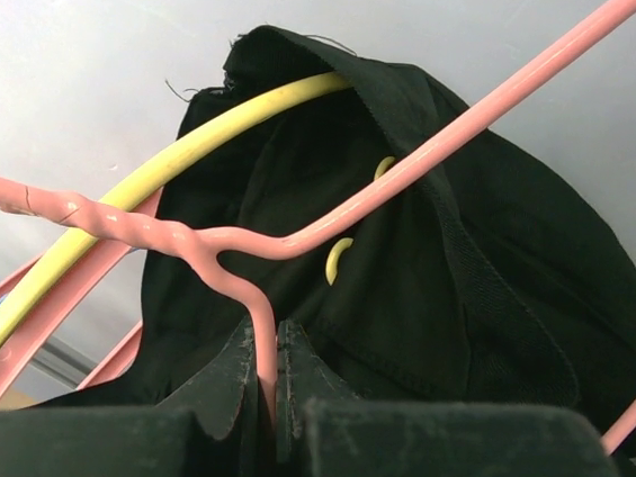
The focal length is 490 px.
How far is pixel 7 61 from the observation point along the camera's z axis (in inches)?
12.39

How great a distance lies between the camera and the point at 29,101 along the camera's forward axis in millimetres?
334

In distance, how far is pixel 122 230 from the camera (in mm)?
102

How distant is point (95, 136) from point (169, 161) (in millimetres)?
201

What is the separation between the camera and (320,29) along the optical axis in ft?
0.924

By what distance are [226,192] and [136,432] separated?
0.635 feet

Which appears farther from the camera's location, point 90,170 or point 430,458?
point 90,170

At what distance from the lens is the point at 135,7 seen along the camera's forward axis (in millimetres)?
281

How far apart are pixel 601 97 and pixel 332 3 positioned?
0.160 meters

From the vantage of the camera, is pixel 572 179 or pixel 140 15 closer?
pixel 140 15

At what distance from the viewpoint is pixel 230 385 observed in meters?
0.091

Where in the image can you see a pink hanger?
(429, 164)

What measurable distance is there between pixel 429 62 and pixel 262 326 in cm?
22.3

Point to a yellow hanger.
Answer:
(170, 164)

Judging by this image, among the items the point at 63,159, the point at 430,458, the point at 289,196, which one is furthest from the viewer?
the point at 63,159

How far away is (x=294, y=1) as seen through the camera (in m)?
0.272

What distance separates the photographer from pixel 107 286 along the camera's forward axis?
1.515ft

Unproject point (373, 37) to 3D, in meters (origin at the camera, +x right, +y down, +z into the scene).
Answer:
(0.030, -0.113, 0.281)

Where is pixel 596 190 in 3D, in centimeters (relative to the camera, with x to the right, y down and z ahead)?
(18.0, -3.1, 33.2)
